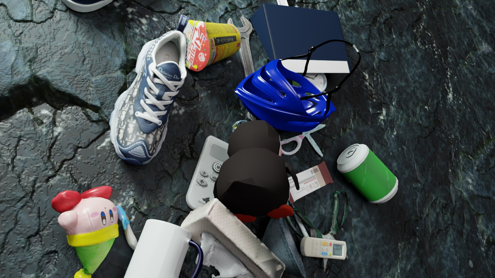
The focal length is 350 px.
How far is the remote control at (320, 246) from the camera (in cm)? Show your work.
Edge pixels: (300, 246), (346, 250)
Real size across the view ≈ 9.8 cm
Size in the image = sqrt((346 - 300)^2 + (250 - 246)^2) = 46 px
Distance from the camera = focal length * real size / size in the image = 350 * 9.8 / 46 = 74.6 cm
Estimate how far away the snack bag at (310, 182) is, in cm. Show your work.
Edge pixels: (289, 199), (331, 177)
Real size across the view ≈ 10.8 cm
Size in the image = sqrt((331 - 289)^2 + (199 - 177)^2) = 47 px
Distance from the camera = focal length * real size / size in the image = 350 * 10.8 / 47 = 80.4 cm
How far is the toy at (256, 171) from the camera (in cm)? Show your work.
Edge pixels: (253, 120), (253, 221)
Real size across the view ≈ 18.6 cm
Size in the image = 221 - 120 = 101 px
Distance from the camera = focal length * real size / size in the image = 350 * 18.6 / 101 = 64.5 cm
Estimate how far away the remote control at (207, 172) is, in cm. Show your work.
Edge pixels: (220, 139), (194, 209)
Real size across the view ≈ 14.6 cm
Size in the image = sqrt((220 - 194)^2 + (209 - 139)^2) = 75 px
Distance from the camera = focal length * real size / size in the image = 350 * 14.6 / 75 = 68.1 cm
